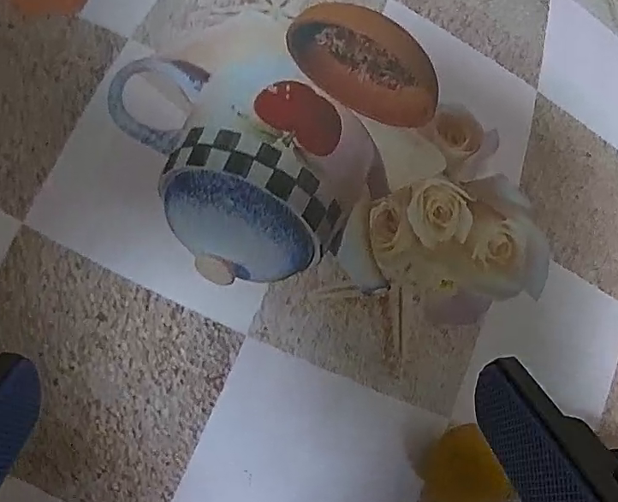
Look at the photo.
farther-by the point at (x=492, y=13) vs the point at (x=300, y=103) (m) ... 0.031
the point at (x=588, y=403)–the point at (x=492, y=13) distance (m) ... 0.150
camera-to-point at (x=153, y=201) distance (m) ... 0.134
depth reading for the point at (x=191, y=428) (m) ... 0.127
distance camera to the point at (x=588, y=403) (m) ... 0.165
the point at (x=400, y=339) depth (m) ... 0.148
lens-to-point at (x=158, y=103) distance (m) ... 0.138
